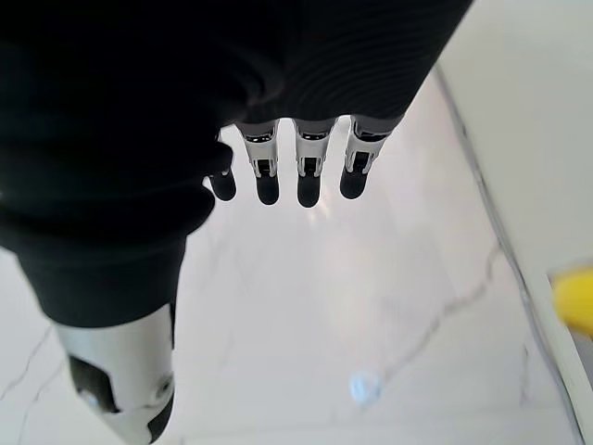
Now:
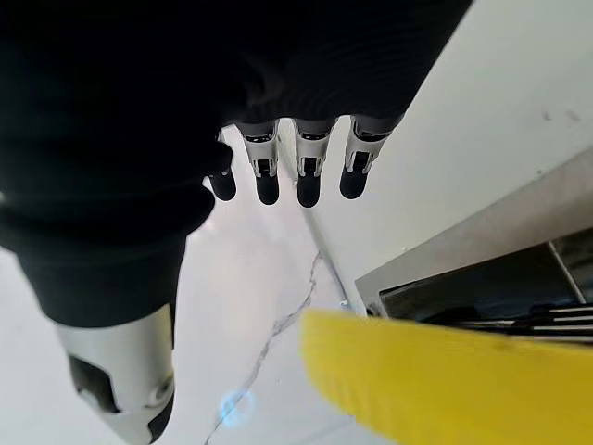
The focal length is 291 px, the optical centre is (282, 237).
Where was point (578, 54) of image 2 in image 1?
out of view
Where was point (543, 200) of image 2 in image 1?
out of view
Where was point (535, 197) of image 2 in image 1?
out of view
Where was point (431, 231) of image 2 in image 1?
out of view
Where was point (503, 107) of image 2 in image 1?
out of view
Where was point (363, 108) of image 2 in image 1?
on the gripper
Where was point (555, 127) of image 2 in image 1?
out of view
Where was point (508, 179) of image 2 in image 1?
out of view
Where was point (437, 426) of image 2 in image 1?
out of view
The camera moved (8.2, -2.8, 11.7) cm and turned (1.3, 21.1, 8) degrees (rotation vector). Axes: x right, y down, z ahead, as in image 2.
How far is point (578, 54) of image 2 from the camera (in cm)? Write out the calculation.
In image 1: out of view, so can't triangulate
Depth by eye ~ 8.9 cm
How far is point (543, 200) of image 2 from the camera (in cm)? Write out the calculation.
In image 1: out of view, so can't triangulate
Depth by eye ~ 12.0 cm
